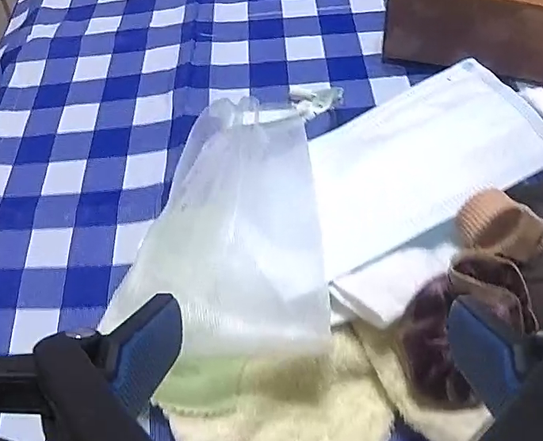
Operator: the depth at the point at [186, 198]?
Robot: approx. 26.6 cm
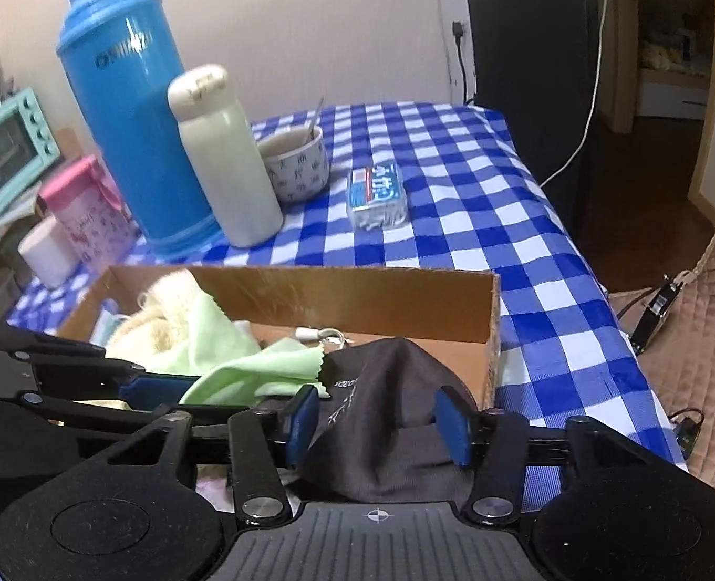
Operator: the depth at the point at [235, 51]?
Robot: approx. 90.5 cm
